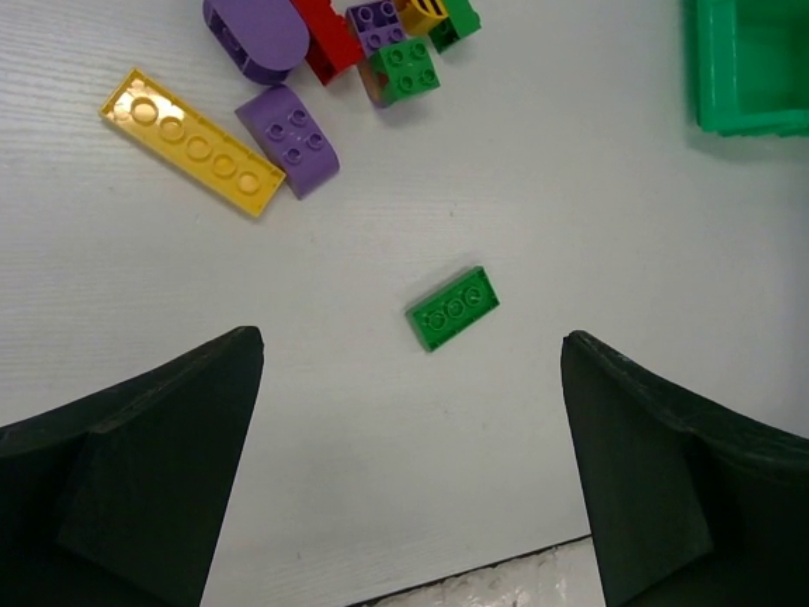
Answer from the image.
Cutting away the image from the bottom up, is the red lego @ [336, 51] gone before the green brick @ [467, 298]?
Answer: no
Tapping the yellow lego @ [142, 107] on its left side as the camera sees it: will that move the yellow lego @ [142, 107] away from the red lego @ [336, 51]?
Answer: no
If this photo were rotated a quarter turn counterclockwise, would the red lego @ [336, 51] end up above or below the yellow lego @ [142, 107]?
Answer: above
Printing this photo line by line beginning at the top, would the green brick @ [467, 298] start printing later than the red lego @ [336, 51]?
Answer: yes
